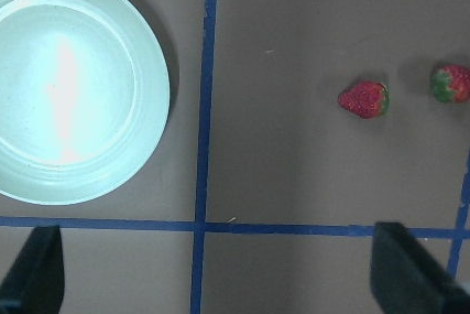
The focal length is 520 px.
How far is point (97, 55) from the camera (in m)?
0.425
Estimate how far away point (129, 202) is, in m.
0.465
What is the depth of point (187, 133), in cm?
44.8
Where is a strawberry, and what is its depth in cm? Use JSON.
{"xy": [364, 99], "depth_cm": 41.3}
